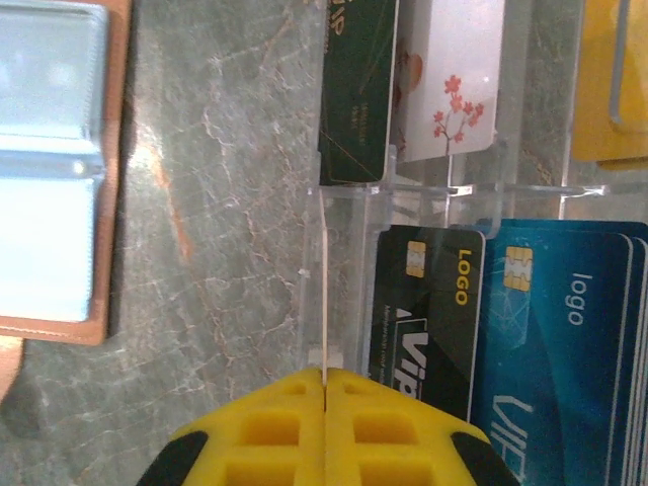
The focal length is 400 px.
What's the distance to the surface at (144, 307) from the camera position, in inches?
around 7.1 inches
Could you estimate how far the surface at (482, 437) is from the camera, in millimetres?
around 62 millimetres
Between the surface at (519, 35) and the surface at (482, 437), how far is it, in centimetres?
around 9.8 centimetres
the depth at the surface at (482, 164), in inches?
around 4.2 inches
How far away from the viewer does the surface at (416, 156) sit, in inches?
around 4.9 inches
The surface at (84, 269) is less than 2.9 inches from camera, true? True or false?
false
